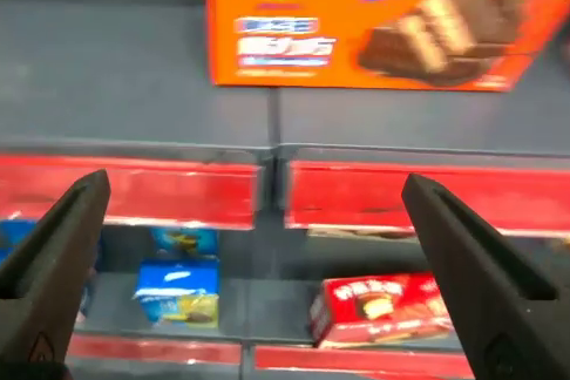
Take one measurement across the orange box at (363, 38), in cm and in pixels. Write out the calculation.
True size ≈ 18.1 cm
Opposite edges: (209, 38), (548, 38)
Apparent size = 548 - 209 = 339 px
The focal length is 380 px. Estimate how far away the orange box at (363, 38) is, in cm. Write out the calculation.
Depth = focal length · true size / apparent size = 380 · 18.1 / 339 = 20.3 cm
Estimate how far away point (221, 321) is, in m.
0.598
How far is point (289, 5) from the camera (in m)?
0.193
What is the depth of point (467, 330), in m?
0.092
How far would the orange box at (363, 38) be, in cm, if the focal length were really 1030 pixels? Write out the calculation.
Depth = focal length · true size / apparent size = 1030 · 18.1 / 339 = 55.0 cm
